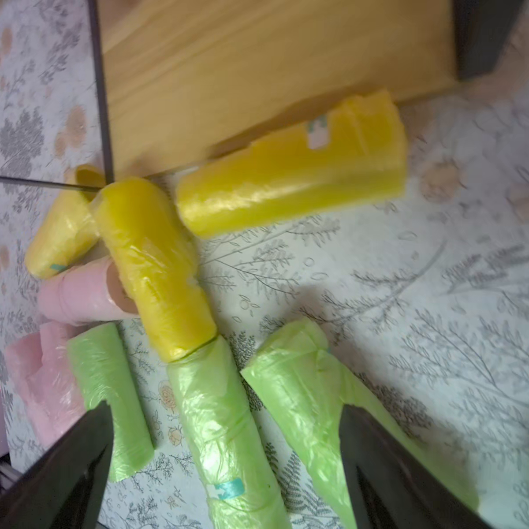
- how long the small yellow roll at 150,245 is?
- 5.4 in.
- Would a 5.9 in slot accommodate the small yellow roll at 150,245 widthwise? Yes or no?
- Yes.
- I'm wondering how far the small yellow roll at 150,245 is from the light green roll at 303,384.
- 5.6 in.
